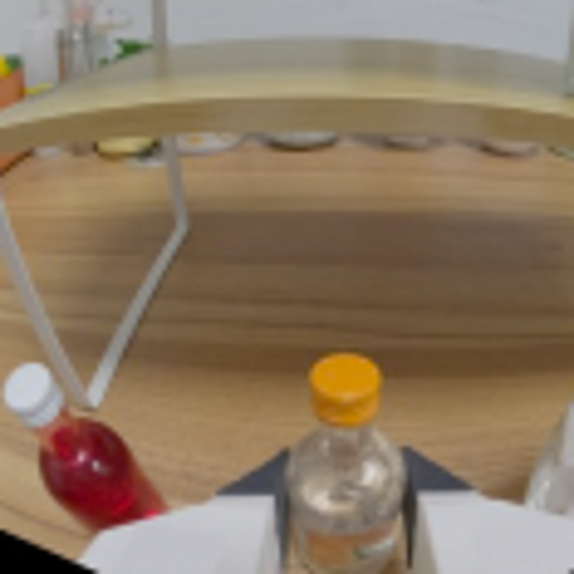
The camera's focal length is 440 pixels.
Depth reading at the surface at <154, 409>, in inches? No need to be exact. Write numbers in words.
Nine inches

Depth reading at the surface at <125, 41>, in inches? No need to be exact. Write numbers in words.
Forty-five inches

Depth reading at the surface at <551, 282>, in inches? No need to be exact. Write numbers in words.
Eleven inches

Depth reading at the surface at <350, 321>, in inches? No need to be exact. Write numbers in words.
Eleven inches

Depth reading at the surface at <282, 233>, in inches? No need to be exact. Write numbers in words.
Fourteen inches

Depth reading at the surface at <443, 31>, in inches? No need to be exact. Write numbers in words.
Sixty inches

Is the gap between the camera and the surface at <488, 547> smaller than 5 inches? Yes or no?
Yes

